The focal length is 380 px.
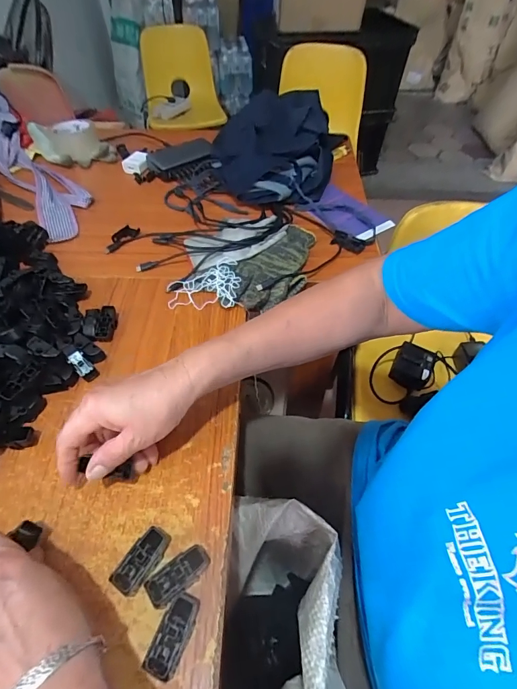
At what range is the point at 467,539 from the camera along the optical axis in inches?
9.85

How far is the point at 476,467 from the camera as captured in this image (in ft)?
0.825

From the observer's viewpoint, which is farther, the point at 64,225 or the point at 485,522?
the point at 64,225

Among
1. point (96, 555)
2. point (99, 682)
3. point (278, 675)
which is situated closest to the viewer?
point (99, 682)

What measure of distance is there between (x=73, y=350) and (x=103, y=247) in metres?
0.228

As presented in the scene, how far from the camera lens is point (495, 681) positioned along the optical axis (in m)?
0.204

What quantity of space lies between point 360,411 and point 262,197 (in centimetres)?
44.6

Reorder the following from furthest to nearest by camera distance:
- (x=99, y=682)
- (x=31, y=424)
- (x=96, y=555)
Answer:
(x=31, y=424) > (x=96, y=555) > (x=99, y=682)

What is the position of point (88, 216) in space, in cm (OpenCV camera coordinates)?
(-28.6, -21.6, 63.4)

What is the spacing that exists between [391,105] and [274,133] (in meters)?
1.673

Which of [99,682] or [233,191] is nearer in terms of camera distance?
[99,682]

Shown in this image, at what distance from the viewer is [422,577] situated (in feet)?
0.892

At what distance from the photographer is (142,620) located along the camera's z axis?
0.297 meters

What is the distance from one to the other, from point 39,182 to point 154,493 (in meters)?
0.604

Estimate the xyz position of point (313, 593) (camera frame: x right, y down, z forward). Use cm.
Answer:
(5.0, 22.6, 34.1)

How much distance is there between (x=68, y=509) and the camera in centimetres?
34.8

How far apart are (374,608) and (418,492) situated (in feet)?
0.355

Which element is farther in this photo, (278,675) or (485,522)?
(278,675)

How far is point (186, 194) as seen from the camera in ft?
2.229

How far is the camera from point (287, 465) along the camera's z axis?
47.0 cm

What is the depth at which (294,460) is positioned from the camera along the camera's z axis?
474 millimetres

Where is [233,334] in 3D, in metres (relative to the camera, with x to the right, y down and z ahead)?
(-0.022, -0.009, 0.343)

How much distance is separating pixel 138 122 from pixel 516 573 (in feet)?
9.324
